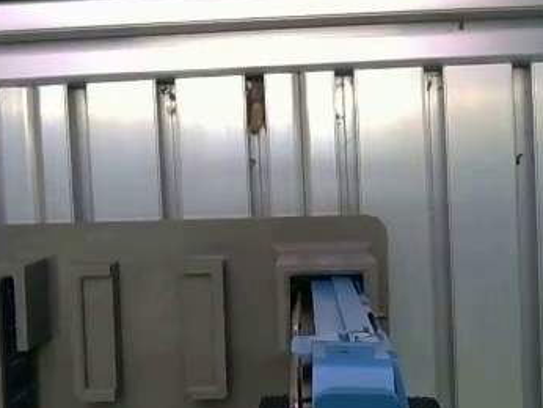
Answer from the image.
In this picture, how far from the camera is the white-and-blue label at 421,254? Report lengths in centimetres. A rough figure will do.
not in the image

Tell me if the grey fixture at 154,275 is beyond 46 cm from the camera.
no

